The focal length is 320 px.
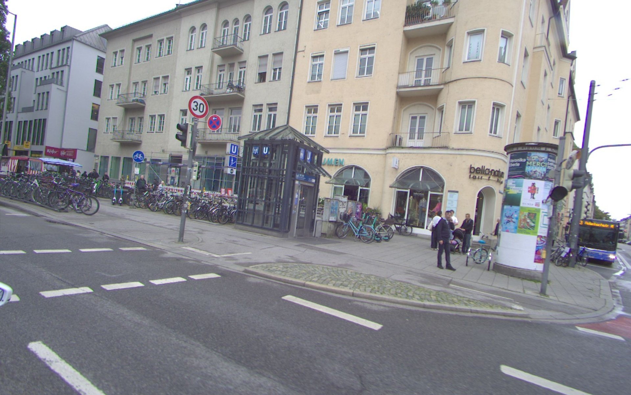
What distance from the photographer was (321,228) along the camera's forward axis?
13.8 metres

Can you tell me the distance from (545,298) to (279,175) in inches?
340

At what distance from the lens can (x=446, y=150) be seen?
59.9 feet

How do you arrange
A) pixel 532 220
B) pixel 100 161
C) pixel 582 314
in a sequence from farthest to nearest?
pixel 100 161 > pixel 532 220 > pixel 582 314

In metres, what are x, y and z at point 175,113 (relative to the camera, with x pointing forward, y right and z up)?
(32.42, -14.15, 8.89)

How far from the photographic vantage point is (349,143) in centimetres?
2215

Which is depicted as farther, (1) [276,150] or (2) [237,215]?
(1) [276,150]

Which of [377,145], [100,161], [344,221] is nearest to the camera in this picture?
[344,221]

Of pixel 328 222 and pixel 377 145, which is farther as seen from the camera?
pixel 377 145

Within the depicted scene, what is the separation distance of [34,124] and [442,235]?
58.5 meters

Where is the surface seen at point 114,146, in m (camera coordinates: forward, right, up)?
(38.23, -23.91, 6.77)

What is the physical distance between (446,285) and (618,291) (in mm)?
7368

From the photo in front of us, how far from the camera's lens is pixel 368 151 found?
21387 millimetres

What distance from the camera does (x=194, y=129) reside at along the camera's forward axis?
31.2m

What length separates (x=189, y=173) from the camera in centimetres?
3082

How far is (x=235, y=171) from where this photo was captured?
71.4 ft

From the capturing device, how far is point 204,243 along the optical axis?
9.00 m

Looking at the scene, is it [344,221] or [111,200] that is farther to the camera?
[111,200]

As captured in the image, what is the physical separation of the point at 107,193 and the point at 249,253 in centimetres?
1831

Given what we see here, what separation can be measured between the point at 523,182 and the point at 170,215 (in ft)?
47.4

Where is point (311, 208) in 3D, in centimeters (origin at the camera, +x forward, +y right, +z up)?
(1327, -21, -7)

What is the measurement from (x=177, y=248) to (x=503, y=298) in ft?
25.1

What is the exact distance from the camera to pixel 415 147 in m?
19.2
